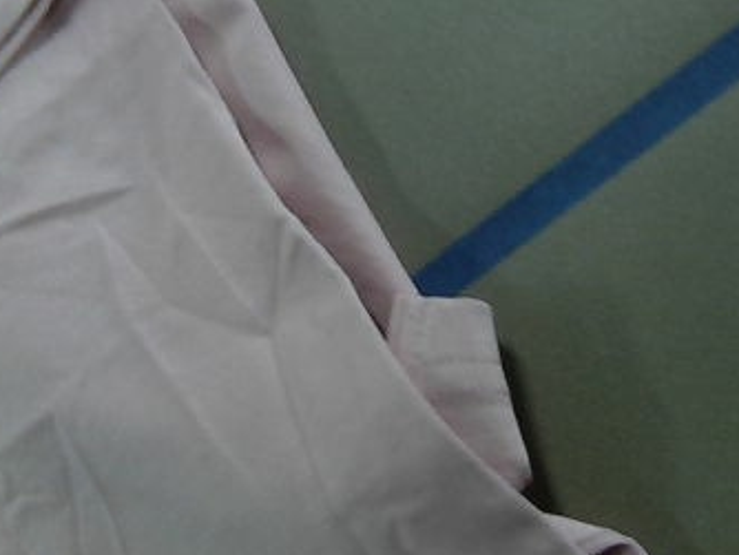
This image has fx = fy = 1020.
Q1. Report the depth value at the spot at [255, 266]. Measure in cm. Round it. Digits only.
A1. 24

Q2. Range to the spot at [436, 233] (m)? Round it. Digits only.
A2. 0.23

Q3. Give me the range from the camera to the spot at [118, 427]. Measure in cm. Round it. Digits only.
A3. 25

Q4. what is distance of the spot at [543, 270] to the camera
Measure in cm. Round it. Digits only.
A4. 22

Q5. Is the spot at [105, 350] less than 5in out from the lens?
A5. Nope

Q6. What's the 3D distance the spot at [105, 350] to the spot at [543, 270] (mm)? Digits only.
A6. 111

